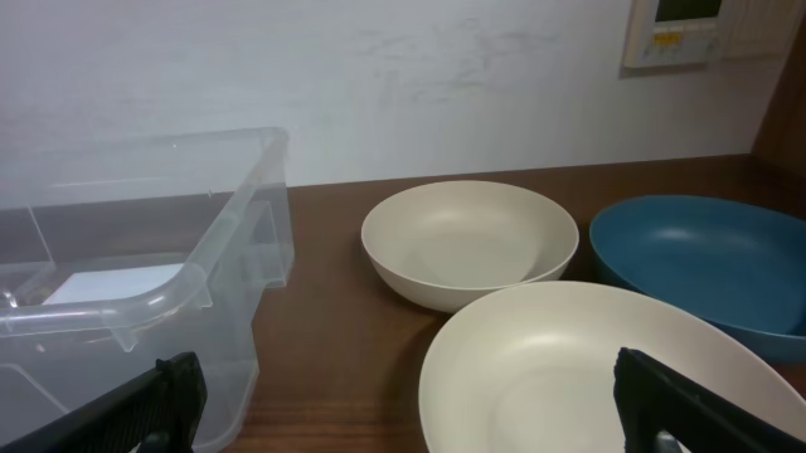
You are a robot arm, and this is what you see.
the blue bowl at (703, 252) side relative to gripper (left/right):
right
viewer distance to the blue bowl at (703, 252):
40.3 centimeters
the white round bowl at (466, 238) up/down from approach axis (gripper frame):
13.2 centimeters down
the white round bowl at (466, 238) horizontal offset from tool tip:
7.3 centimeters right
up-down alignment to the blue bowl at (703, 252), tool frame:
12.1 centimeters down
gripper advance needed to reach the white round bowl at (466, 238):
33.9 centimeters
